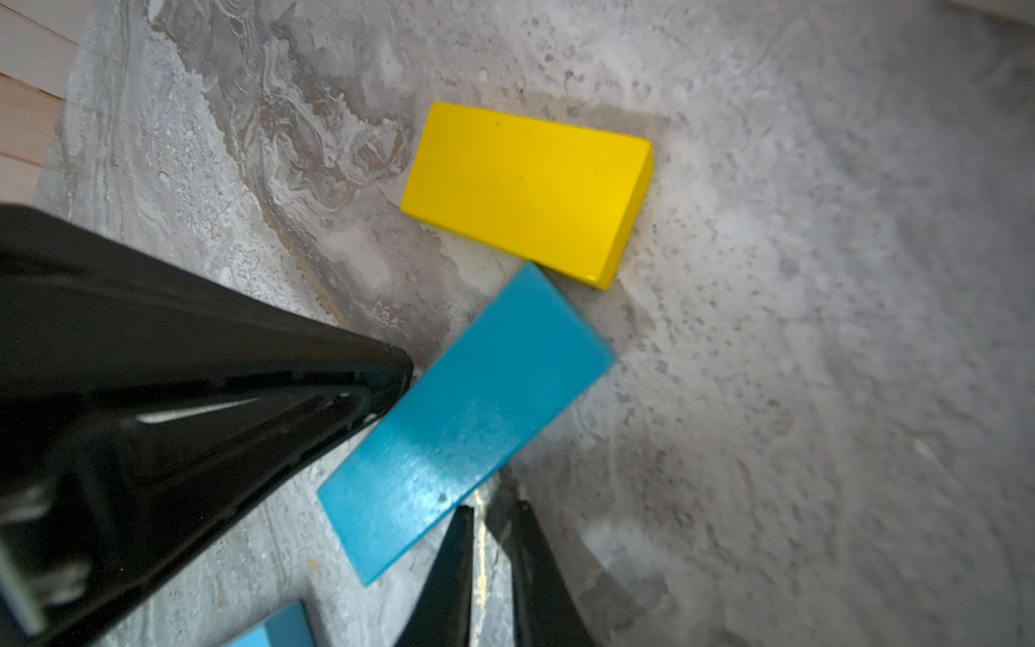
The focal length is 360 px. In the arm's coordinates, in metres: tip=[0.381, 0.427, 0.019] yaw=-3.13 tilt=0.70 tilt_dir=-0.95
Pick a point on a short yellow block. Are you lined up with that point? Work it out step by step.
Short yellow block: at (537, 187)
Where the gripper would land if lowered straight down: (505, 519)
Error right in the image: about 0.015 m
Error up in the image: about 0.078 m
Image right, in the arm's axes = (cos(yaw), sin(yaw)) = (cos(-3.13), sin(-3.13)) = (-1.000, -0.012)
Image up, in the arm's axes = (-sin(yaw), cos(yaw)) = (0.012, -1.000)
Move = error right * image right + error up * image up = 0.015 * (-1.000, -0.012) + 0.078 * (0.012, -1.000) = (-0.014, -0.078) m
Target = tip + move = (0.381, 0.427) + (-0.014, -0.078) = (0.367, 0.349) m
Distance to move = sqrt((-0.014)^2 + (-0.078)^2) = 0.079 m
Lined up (within 0.02 m)? 0.079 >= 0.02, so no
